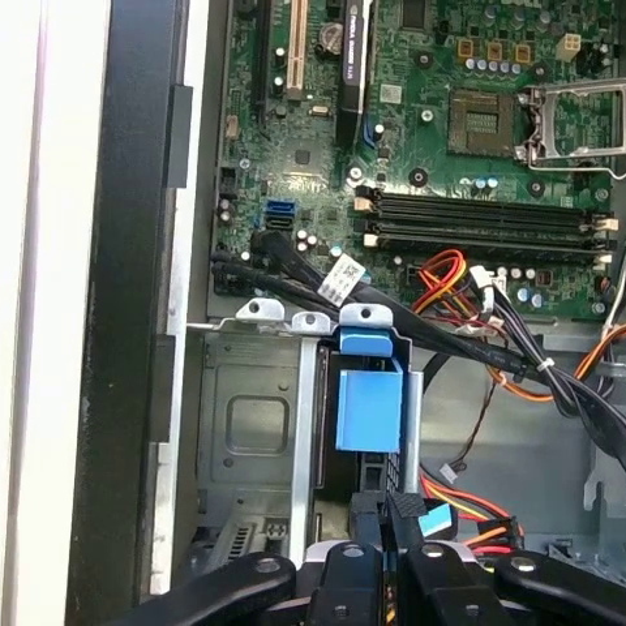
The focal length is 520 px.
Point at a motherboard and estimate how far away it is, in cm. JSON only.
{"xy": [458, 145], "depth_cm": 31.8}
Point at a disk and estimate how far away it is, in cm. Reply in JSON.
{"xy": [367, 408], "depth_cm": 16.9}
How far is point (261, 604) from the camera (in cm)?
9.7
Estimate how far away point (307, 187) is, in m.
0.310
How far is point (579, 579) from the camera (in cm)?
10.2
